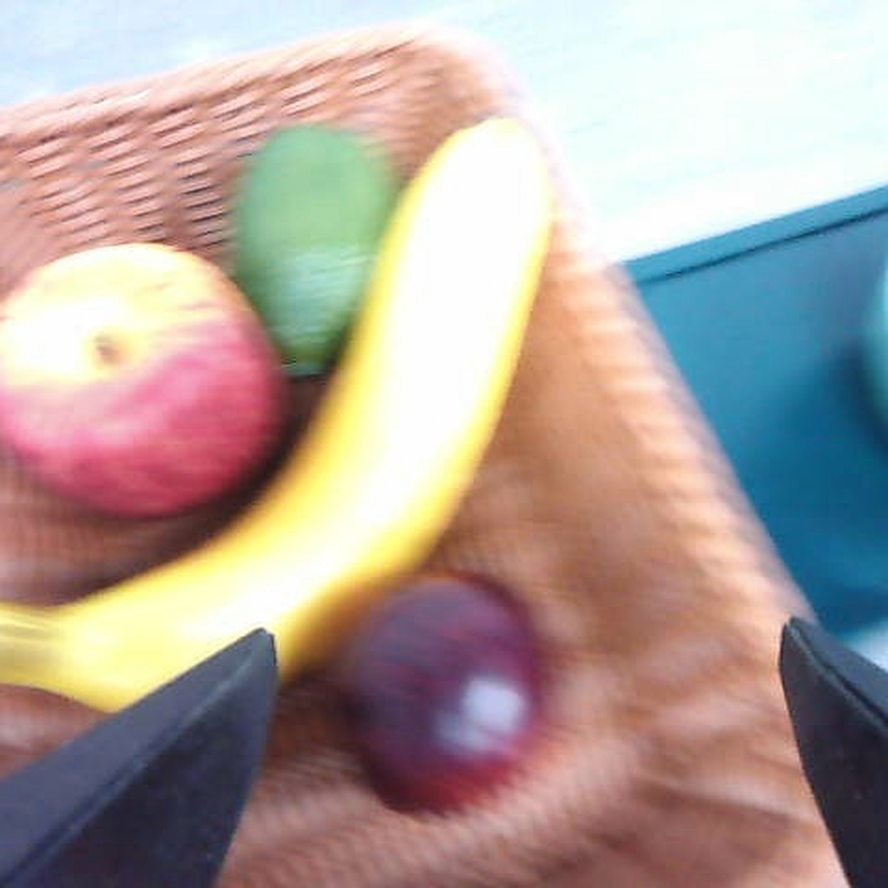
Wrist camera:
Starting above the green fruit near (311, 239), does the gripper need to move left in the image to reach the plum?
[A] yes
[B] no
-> [B]
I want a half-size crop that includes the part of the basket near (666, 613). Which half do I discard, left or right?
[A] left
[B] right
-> [A]
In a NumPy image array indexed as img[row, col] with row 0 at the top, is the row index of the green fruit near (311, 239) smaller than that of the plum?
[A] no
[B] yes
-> [B]
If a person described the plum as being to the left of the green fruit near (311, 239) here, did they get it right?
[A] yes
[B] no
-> [B]
